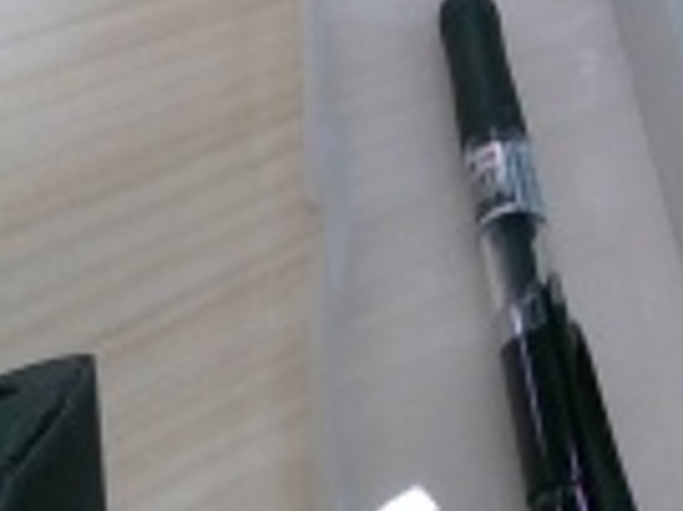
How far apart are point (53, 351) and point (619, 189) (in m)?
0.11

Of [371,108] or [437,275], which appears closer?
[437,275]

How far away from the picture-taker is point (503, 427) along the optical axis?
0.17 metres

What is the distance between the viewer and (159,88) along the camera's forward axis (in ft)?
0.66

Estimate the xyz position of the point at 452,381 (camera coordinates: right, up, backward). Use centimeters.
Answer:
(1.7, -2.0, -17.2)

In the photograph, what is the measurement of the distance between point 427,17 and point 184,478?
11.5 centimetres

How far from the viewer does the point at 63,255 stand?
0.574 feet

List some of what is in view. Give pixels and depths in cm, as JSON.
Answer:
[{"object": "pen", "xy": [538, 341], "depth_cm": 17.0}]

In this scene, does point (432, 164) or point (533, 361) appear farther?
point (432, 164)

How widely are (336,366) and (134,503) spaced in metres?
0.04

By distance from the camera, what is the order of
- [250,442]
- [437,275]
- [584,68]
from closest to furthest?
[250,442] → [437,275] → [584,68]

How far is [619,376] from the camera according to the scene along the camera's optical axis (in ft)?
0.58

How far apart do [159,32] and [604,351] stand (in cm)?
10.1

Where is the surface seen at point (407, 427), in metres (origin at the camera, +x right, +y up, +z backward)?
(0.010, -0.026, -0.165)

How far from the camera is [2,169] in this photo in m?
0.18

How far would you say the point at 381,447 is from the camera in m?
0.16

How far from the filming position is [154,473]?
0.503 feet

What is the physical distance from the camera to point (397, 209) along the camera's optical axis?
0.631 ft
